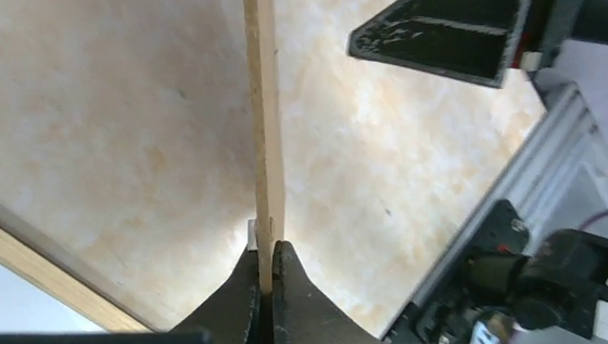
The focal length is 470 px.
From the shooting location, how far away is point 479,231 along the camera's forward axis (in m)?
0.542

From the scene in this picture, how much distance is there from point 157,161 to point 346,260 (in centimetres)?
20.3

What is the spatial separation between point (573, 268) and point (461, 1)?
0.959 feet

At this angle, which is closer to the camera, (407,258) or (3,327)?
(3,327)

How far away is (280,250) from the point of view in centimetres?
13.2

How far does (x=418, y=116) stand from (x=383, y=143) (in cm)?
5.8

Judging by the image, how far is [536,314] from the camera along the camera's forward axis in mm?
424

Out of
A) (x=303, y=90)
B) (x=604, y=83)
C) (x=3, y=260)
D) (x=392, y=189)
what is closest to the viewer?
(x=3, y=260)

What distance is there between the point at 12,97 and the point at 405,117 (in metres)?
0.362

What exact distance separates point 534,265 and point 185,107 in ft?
1.105

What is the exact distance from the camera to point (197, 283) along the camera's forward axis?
37.4 centimetres

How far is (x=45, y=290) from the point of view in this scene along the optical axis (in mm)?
306

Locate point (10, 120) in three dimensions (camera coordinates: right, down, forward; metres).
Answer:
(-0.204, -0.035, 0.311)

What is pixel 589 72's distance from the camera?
25.12 inches

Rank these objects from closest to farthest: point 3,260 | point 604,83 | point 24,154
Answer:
point 3,260 → point 24,154 → point 604,83

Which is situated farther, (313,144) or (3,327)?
(313,144)

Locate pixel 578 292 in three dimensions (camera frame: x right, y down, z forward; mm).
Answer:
(225, 100, 396)

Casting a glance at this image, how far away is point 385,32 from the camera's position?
246mm

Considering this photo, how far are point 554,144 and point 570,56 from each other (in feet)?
0.389

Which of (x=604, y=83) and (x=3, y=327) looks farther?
(x=604, y=83)

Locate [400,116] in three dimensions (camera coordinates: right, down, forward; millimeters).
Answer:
(99, -57, 499)

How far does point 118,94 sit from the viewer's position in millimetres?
351

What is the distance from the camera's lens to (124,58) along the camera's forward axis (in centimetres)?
35.5
